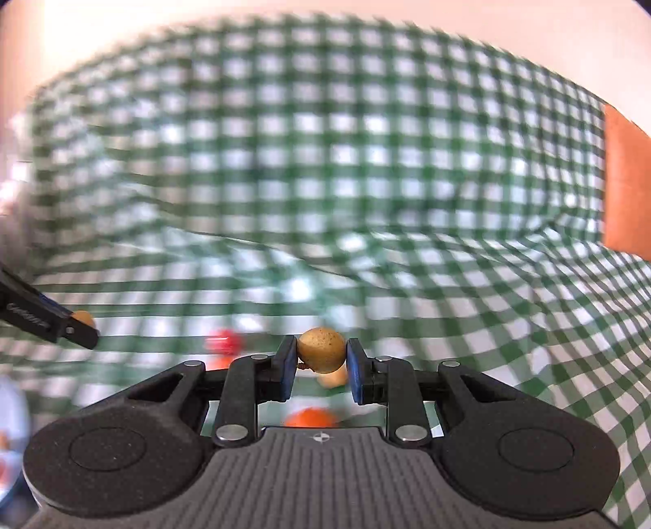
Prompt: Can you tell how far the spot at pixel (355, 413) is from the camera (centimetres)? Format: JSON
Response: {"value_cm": 25.5}

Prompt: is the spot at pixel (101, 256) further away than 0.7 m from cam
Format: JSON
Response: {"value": false}

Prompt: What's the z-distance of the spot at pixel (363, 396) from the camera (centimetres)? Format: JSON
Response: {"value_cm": 9.2}

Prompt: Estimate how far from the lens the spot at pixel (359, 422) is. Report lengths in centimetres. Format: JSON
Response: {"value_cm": 24.5}

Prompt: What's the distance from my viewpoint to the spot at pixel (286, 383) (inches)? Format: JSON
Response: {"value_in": 3.8}

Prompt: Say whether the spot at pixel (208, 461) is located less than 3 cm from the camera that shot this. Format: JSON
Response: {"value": false}

